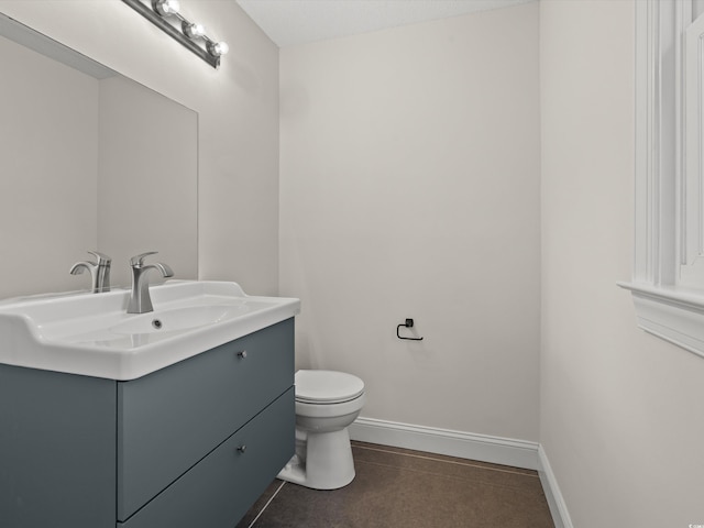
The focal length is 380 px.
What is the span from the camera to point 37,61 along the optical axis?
119cm

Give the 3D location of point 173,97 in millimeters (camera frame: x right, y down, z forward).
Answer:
(-790, -737, 1700)

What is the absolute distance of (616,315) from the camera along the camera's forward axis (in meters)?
1.03

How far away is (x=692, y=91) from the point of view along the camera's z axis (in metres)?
0.76

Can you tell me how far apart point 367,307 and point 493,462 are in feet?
3.58

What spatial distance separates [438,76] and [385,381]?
1.79 meters

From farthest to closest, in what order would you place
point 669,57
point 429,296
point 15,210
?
1. point 429,296
2. point 15,210
3. point 669,57

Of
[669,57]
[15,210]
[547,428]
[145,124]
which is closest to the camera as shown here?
[669,57]

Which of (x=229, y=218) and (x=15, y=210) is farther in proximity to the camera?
(x=229, y=218)

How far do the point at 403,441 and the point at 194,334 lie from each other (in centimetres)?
167

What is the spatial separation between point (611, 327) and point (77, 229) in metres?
1.71

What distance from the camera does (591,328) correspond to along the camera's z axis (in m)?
1.24

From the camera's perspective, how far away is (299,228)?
245 centimetres

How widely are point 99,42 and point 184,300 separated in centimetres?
100

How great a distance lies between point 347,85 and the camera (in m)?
2.33

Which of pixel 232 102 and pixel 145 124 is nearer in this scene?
pixel 145 124

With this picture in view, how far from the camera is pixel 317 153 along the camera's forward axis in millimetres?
2404

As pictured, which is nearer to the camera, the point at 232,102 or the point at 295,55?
the point at 232,102

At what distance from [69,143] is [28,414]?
0.87m

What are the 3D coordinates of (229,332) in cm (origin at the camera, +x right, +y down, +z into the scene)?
(-37, 21, 117)

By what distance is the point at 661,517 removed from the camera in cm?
78

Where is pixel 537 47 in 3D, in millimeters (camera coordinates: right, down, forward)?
(972, -1134, 2018)

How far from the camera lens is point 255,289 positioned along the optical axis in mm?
2236
